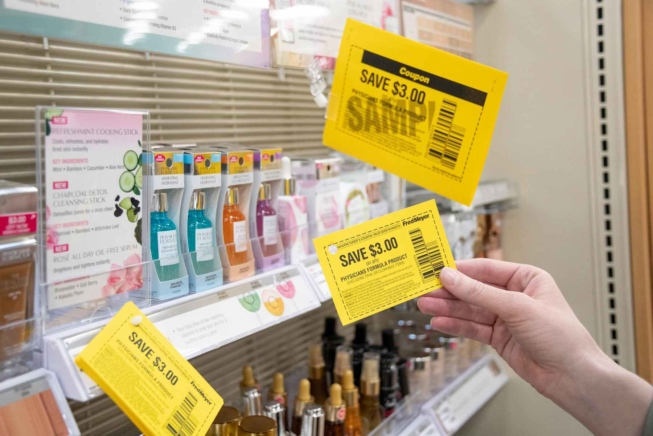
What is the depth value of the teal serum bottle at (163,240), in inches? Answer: ~31.5 inches
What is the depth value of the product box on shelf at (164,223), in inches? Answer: ~31.7 inches
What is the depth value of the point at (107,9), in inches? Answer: ~29.9 inches
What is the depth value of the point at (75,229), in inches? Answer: ~28.5 inches
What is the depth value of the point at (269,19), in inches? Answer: ~35.5 inches
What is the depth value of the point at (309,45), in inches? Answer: ~37.5 inches
